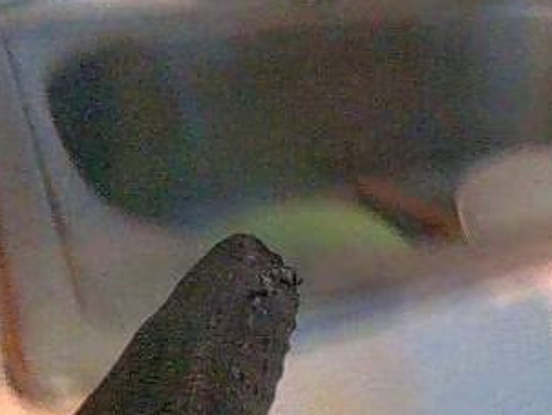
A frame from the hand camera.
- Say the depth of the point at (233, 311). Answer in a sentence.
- Relative to the camera, the point at (233, 311) sits at a depth of 8.4 centimeters.
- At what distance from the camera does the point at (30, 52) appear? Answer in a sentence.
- The scene depth at the point at (30, 52) is 46.1 centimeters.
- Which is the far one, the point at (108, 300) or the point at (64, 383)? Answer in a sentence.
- Looking at the point at (108, 300) and the point at (64, 383), the one further back is the point at (108, 300).
